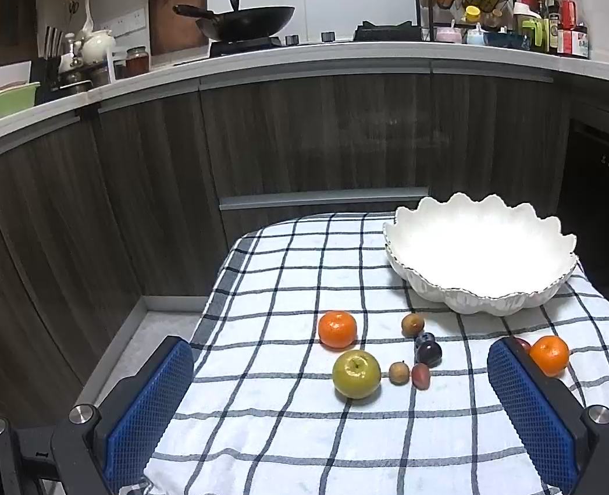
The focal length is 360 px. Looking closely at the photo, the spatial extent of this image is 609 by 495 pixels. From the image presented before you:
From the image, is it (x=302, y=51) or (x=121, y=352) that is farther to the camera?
(x=121, y=352)

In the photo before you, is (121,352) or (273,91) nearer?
(273,91)

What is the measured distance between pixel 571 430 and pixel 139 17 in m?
1.70

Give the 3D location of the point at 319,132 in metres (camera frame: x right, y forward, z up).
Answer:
(0.033, 0.862, 0.286)

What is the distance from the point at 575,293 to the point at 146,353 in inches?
45.37

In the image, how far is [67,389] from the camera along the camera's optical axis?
73.9cm

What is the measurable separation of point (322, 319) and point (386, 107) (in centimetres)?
61.8

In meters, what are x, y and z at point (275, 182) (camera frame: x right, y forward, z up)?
(-0.077, 0.942, 0.173)

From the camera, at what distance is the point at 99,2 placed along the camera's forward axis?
1.13 m

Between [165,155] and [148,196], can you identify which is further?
[148,196]

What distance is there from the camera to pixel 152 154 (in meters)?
0.93

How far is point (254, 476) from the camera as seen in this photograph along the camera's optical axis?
0.853 feet

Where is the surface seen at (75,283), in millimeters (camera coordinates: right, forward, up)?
(-636, 842, -102)

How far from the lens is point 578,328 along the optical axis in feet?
1.10

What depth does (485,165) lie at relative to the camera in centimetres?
85.3

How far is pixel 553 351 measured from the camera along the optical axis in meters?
0.28

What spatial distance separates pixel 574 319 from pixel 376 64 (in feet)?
2.27

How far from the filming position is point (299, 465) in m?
0.27

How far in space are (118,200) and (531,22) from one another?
4.628 feet

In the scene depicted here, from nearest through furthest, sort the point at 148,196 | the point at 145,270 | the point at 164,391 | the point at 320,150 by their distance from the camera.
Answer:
the point at 164,391, the point at 320,150, the point at 148,196, the point at 145,270

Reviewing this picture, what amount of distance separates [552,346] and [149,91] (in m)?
1.01

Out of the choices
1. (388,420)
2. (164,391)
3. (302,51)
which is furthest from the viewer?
(302,51)

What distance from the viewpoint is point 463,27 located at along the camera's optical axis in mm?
931
